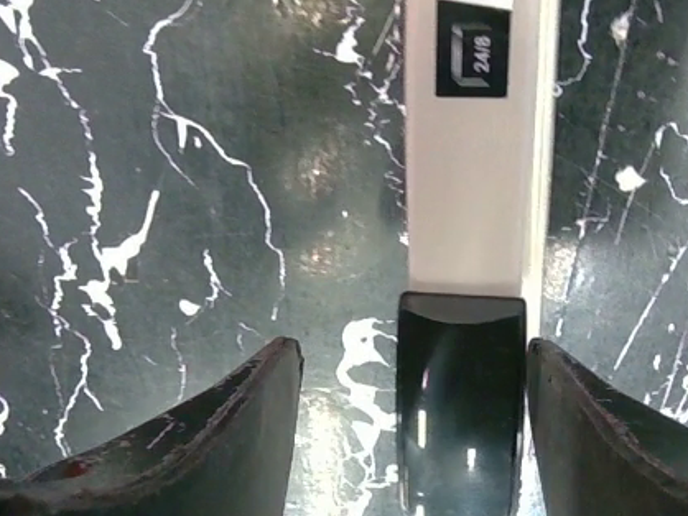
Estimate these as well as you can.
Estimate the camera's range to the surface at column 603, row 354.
17.9 cm
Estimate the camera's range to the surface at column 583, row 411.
9.5 cm
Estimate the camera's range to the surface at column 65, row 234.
20.9 cm
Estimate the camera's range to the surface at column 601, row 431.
8.6 cm
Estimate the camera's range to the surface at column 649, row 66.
14.1 cm
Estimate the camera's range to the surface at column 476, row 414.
13.6 cm
